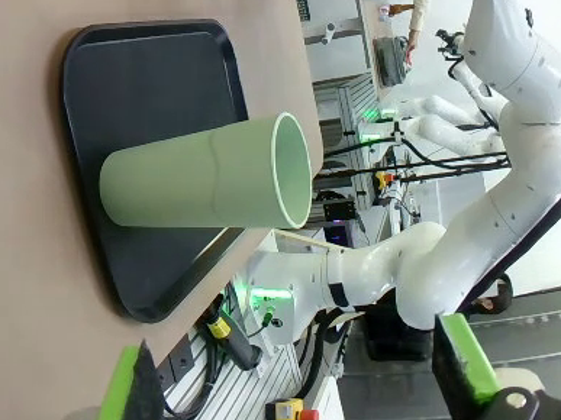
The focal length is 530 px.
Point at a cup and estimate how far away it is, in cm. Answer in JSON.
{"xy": [238, 175], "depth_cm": 35.2}
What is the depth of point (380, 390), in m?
3.619
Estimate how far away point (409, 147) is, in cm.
236.3
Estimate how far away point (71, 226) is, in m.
0.365
